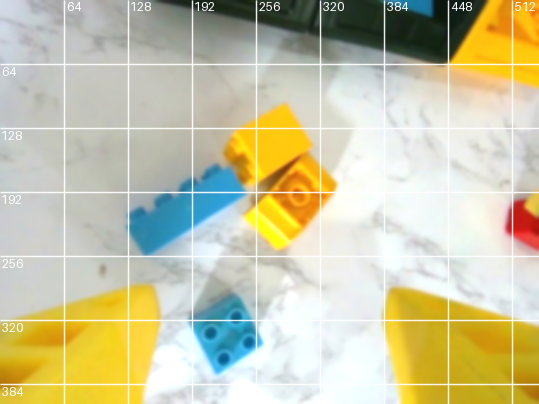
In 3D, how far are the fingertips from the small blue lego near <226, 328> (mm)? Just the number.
102
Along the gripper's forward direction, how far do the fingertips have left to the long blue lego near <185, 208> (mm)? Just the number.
80
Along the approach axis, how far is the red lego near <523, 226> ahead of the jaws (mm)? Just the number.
170
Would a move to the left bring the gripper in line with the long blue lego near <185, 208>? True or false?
True
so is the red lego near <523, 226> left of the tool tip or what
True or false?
False
